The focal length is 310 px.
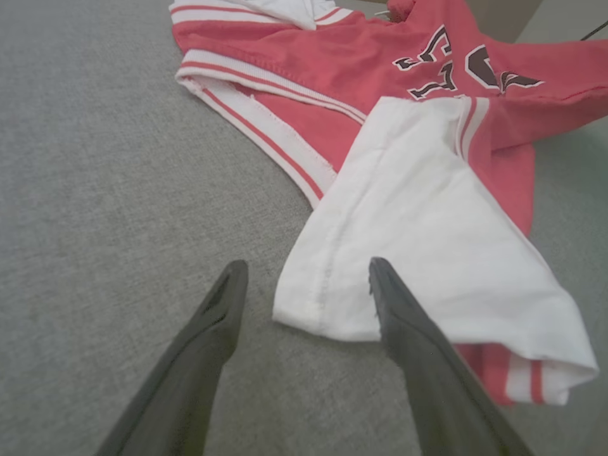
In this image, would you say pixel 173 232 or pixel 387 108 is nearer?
pixel 173 232

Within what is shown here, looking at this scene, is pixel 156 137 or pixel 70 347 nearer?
pixel 70 347

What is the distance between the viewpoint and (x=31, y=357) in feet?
0.273

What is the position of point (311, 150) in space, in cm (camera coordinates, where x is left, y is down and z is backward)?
(-0.4, -3.9, -15.9)

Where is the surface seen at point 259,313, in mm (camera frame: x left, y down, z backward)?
(16, 31, -111)

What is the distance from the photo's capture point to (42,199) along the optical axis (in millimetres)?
111

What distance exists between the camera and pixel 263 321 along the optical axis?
0.110 m

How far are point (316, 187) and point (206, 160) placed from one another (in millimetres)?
52

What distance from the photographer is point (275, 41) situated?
20.4 centimetres

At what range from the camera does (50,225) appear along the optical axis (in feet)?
0.347

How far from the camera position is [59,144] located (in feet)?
0.417

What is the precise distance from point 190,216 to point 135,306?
0.131 ft

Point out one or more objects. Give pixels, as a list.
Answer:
- white sleeve (421, 221)

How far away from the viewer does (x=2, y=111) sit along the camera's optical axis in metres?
0.130

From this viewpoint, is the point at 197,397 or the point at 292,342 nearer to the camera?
the point at 197,397

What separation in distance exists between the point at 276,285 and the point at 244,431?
4.9cm

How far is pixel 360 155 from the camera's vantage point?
0.142 meters

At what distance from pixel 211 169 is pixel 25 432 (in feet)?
0.356
